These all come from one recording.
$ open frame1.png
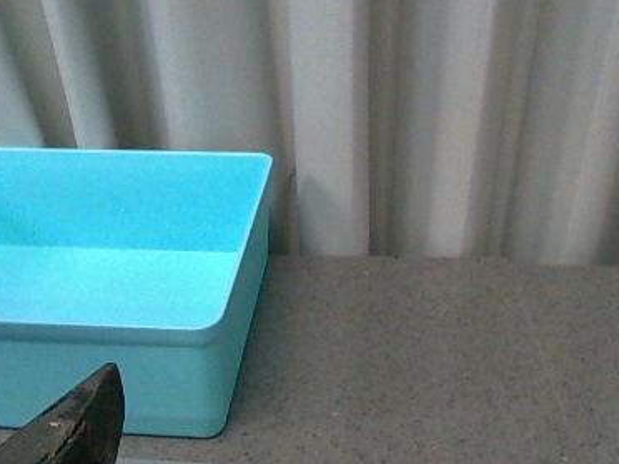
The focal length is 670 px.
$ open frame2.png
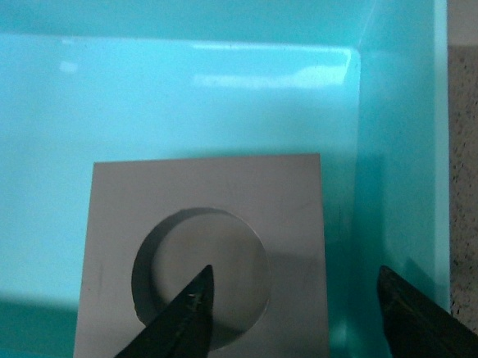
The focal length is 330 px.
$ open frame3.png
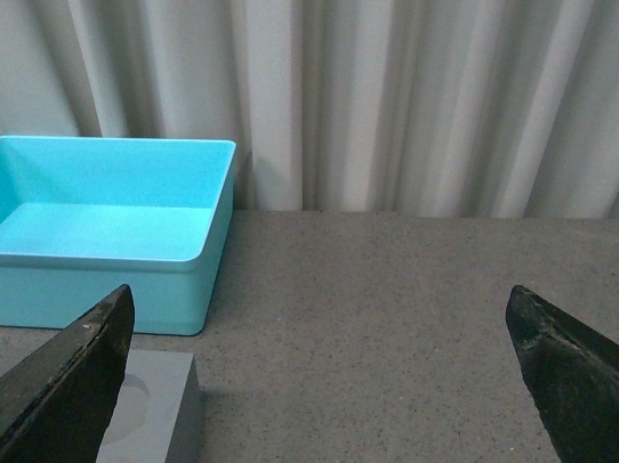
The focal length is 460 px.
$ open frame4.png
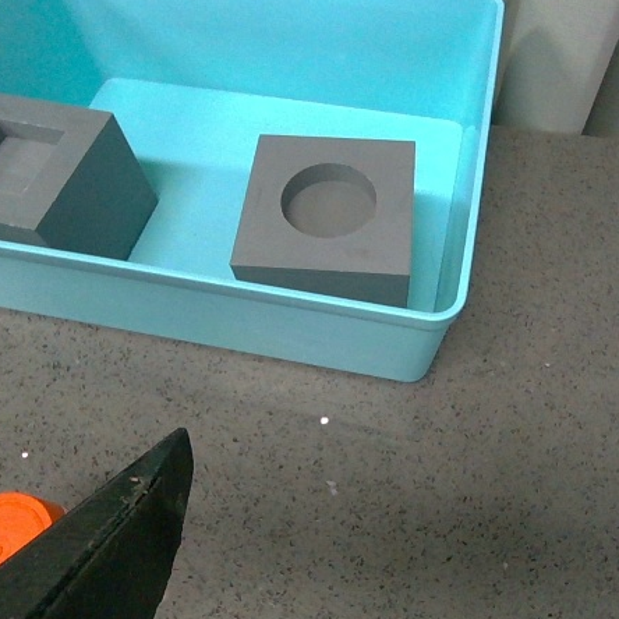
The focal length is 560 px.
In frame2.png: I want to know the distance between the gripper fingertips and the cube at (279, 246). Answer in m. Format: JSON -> {"value_m": 0.017}
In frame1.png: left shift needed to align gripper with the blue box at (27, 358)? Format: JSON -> {"value": true}
